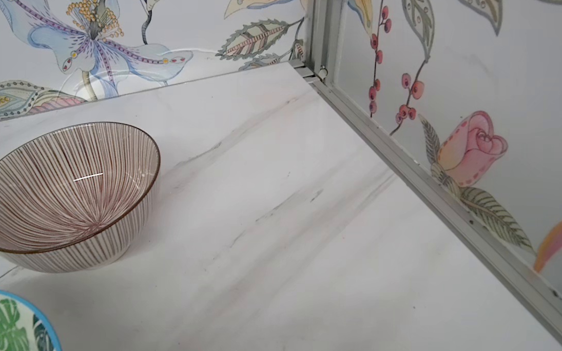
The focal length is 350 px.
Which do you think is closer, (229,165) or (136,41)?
(229,165)

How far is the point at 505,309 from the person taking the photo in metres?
0.21

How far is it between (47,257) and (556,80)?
1.062 ft

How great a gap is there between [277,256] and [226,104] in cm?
20.3

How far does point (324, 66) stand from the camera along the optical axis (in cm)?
49.2

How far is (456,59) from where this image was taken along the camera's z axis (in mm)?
319

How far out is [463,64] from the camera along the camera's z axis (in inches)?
12.34

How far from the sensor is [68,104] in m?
0.42

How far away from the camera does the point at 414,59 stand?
362 mm

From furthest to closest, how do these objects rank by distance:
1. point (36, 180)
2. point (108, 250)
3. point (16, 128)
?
1. point (16, 128)
2. point (36, 180)
3. point (108, 250)

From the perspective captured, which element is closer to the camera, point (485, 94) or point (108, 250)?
point (108, 250)

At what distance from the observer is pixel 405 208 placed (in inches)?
10.61

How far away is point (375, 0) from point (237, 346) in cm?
36.2

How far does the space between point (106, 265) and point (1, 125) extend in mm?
259

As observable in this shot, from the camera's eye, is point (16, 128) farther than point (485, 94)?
Yes

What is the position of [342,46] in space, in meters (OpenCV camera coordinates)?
(0.076, -0.158, 0.477)

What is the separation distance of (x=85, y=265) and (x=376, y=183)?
0.22 metres

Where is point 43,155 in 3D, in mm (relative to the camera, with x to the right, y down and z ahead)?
(-171, -14, 227)

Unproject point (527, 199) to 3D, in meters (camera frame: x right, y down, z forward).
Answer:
(0.181, 0.018, 0.285)

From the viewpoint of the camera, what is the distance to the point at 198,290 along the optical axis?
0.21 metres

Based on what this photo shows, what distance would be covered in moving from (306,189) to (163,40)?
0.29 metres

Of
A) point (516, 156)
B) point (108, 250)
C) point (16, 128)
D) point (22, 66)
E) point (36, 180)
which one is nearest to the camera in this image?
point (108, 250)

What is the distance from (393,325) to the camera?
201 millimetres
